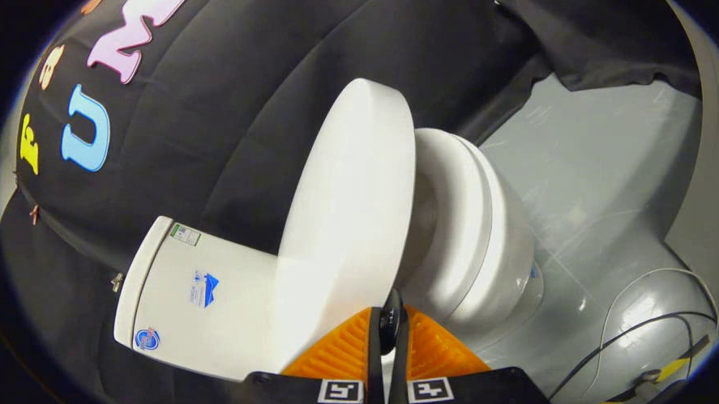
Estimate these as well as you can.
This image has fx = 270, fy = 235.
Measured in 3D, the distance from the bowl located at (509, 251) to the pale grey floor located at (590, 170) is 56.7 centimeters.
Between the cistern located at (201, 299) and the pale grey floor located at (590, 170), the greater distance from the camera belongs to the pale grey floor.
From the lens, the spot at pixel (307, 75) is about 59.0 centimeters away.
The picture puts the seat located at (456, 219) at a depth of 22.0 centimeters.
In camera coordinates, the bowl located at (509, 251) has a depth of 19.6 centimeters.
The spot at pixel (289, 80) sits 59.0 centimeters from the camera.
